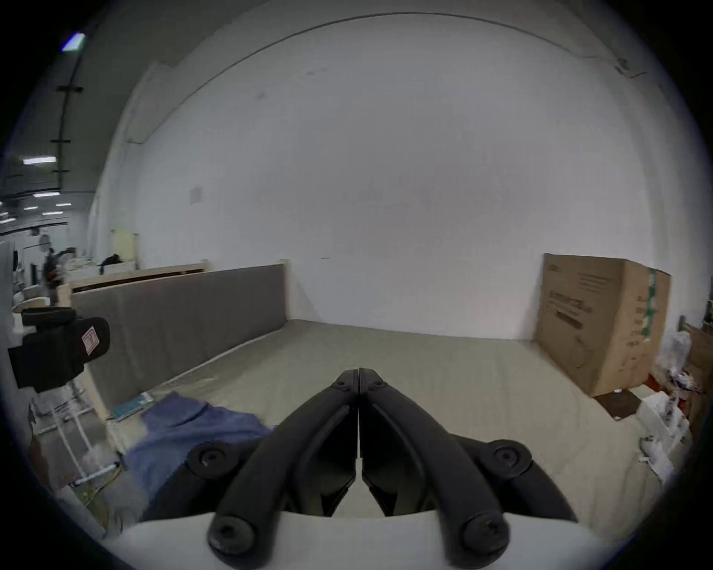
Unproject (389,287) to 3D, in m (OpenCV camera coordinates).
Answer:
(0.176, 0.009, 1.118)

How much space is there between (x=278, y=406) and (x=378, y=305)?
2.512 ft

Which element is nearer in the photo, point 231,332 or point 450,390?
point 450,390

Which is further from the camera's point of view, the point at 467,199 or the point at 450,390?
the point at 467,199

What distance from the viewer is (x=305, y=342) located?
95.8cm

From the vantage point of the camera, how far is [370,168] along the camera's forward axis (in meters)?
1.043

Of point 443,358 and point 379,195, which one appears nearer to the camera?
point 443,358

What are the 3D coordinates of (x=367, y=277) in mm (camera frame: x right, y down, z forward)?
(62, -44, 1145)

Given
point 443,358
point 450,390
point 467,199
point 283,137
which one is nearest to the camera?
point 450,390

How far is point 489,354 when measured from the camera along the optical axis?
800 millimetres

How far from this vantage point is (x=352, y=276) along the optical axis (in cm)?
117.0

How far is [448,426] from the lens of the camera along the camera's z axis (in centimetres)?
43.0

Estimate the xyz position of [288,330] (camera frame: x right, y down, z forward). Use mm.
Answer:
(-368, 247, 1091)

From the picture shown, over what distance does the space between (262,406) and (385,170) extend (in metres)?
1.175

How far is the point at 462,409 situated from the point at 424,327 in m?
0.620

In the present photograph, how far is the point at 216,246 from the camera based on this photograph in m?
1.459

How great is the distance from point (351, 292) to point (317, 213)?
49.7 cm

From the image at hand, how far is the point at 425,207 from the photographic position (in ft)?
3.272

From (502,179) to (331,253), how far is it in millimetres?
1035

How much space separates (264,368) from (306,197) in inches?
38.07

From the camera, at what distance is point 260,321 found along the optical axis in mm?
1013

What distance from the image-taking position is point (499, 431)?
0.375 metres

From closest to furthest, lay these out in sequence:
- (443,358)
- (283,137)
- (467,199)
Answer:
(443,358) → (467,199) → (283,137)
